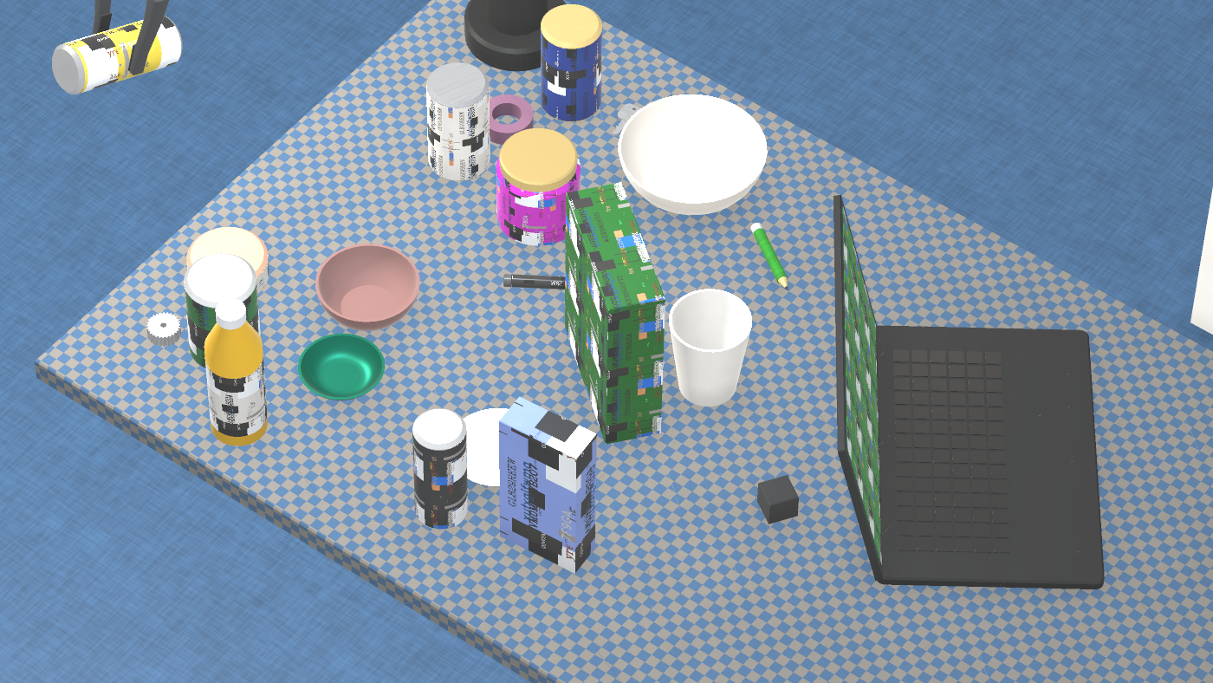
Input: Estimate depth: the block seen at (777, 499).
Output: 15.1 feet
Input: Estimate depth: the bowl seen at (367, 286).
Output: 15.8 feet
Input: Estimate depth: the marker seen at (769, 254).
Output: 15.9 feet
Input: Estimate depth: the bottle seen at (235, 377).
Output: 15.1 feet
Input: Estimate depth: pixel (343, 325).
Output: 15.6 feet
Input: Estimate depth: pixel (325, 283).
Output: 15.7 feet
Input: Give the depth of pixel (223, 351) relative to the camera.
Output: 15.0 feet
